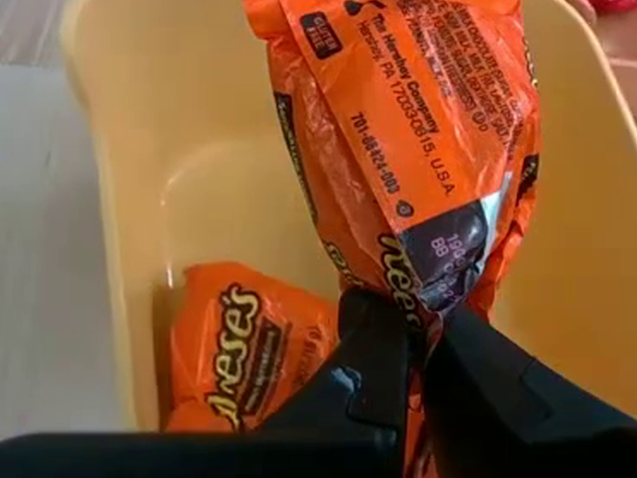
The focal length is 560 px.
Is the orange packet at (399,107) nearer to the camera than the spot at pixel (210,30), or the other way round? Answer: orange packet at (399,107)
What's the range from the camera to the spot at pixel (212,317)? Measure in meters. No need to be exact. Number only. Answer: 0.16
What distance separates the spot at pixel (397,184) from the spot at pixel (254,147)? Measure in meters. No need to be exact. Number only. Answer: 0.13
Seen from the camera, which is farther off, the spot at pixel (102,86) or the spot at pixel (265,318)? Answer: spot at pixel (265,318)
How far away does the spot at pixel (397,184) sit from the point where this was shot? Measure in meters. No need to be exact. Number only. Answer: 0.09
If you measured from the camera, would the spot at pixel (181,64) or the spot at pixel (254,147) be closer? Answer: spot at pixel (181,64)
